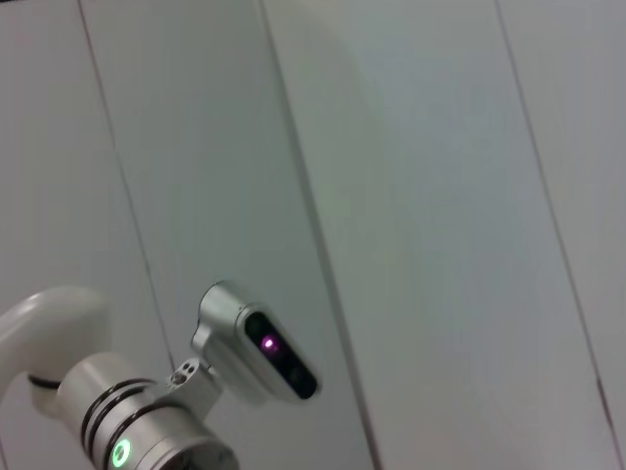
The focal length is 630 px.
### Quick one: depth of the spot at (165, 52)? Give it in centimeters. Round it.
128 centimeters

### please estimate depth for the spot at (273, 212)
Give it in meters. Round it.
1.30 meters

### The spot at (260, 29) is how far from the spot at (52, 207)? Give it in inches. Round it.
21 inches

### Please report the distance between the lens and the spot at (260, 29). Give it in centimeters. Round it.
128 centimeters

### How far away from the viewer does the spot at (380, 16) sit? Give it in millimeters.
766 millimeters

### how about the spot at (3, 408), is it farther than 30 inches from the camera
yep

